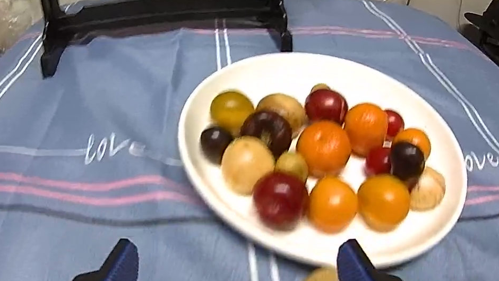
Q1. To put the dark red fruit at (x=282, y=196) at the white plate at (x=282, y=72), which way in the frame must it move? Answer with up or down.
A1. up

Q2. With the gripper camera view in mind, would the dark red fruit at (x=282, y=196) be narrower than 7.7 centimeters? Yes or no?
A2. yes

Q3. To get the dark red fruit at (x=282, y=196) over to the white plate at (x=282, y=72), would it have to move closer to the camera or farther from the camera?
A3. farther

